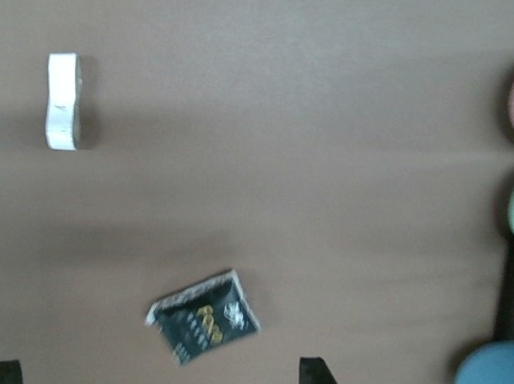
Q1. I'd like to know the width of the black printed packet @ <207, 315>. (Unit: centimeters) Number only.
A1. 7.1

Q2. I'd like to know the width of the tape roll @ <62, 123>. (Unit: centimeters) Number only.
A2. 2.2

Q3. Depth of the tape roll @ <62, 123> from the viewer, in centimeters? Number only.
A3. 35.1

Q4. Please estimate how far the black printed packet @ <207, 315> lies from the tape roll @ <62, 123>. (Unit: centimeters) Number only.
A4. 18.5

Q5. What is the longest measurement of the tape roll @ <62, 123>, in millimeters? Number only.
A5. 71

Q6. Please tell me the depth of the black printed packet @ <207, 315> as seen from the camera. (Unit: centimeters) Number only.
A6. 36.8

